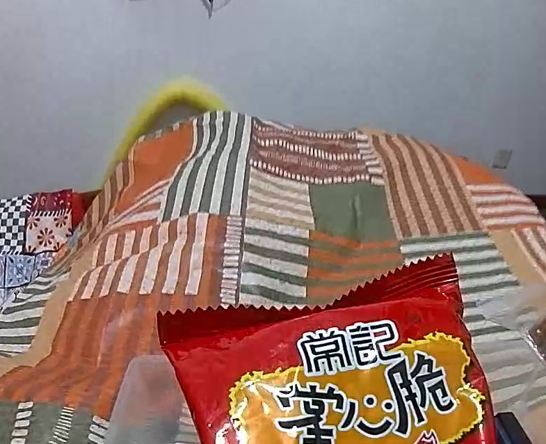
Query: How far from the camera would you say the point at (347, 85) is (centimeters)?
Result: 141.3
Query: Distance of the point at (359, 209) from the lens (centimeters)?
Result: 54.7
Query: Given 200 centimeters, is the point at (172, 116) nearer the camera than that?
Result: yes
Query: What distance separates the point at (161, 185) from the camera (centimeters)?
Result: 55.1
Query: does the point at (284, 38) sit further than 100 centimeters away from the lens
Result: yes
